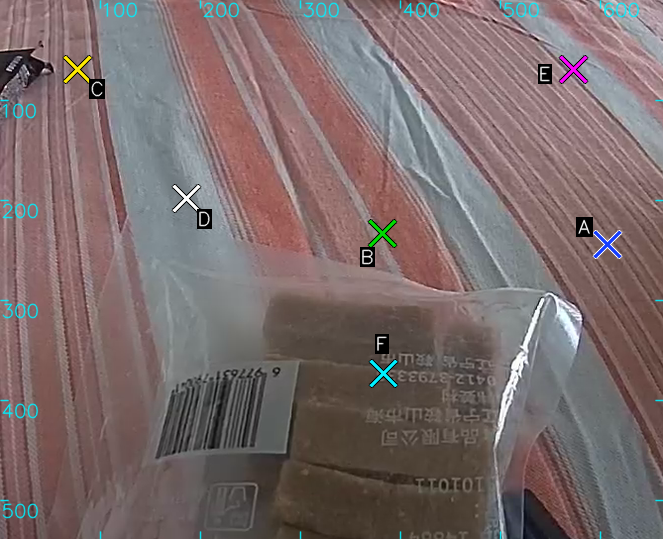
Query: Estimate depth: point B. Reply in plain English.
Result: I'd say 160 mm.
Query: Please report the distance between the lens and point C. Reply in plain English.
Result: Estimated at 197 mm.
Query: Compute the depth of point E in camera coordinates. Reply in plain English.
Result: Around 245 mm.
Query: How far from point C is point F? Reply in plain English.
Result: 166 mm or so.
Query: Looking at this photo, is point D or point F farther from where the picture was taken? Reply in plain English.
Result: My answer is point D.
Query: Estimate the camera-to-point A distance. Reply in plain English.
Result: Point A sits about 173 mm away.
